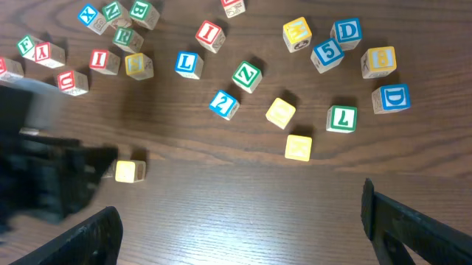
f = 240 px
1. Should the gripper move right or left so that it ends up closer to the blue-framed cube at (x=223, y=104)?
left
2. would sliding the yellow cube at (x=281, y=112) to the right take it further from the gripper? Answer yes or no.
yes
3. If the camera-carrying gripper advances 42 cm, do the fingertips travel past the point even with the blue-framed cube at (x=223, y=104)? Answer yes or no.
yes
